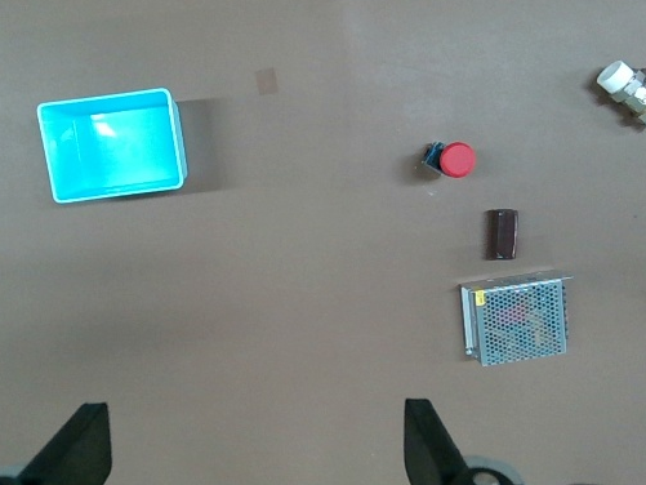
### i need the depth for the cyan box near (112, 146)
Roughly 0.579 m

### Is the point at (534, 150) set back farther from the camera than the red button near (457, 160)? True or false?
True

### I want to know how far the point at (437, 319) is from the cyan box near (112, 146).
Roughly 0.458 m

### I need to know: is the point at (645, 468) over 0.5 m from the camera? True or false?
True

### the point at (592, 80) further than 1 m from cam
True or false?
False

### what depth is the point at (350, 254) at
Roughly 0.630 m

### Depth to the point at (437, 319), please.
Roughly 0.655 m

